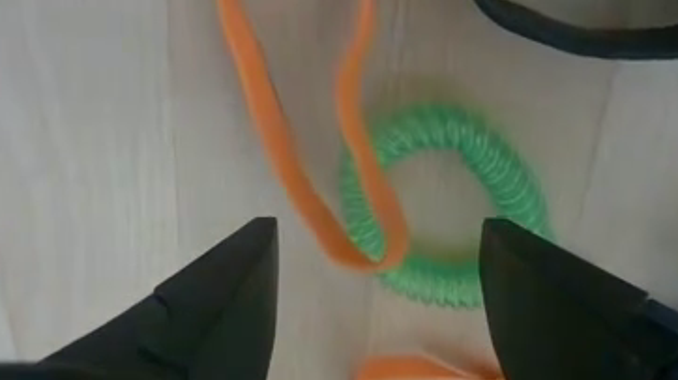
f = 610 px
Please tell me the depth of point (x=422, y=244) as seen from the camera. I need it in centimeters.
14.4 cm
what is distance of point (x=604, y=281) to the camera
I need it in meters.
0.081 m
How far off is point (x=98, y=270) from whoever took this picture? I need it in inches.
6.0 in
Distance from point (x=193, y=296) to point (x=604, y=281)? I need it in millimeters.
53 mm
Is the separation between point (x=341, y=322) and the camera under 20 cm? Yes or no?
yes
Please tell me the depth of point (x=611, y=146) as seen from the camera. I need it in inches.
5.2 in
